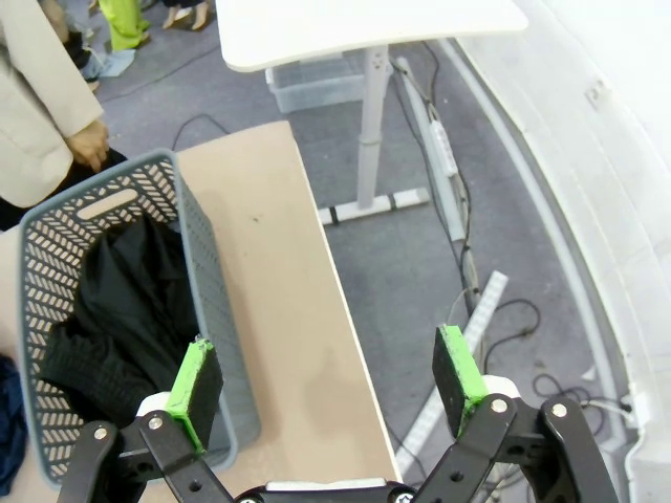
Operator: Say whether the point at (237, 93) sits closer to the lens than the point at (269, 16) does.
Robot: No.
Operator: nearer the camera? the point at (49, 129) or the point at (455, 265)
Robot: The point at (49, 129).
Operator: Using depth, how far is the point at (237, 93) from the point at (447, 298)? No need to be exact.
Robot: 1.3 m.
